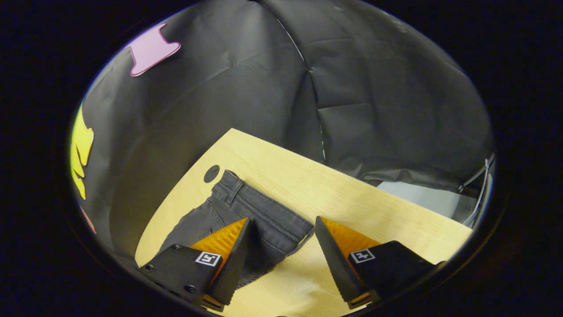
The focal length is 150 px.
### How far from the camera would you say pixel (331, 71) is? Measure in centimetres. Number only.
44.6

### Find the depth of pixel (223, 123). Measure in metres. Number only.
0.422

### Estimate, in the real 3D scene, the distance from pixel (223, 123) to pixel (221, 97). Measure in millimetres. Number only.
99

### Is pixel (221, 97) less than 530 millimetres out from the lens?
yes

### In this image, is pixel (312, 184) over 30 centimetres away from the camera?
no

